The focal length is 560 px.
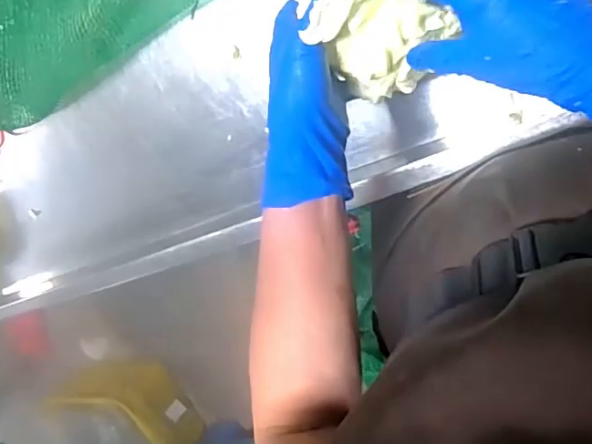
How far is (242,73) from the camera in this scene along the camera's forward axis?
528 millimetres

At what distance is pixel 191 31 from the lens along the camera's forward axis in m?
0.529

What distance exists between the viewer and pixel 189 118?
0.577m

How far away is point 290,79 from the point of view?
0.355 metres

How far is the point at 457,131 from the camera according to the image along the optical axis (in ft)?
1.540

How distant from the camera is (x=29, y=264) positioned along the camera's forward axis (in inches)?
33.26

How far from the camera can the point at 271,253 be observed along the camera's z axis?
378 millimetres

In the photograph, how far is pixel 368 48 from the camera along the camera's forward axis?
13.87 inches

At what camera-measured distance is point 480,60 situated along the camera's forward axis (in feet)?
0.942
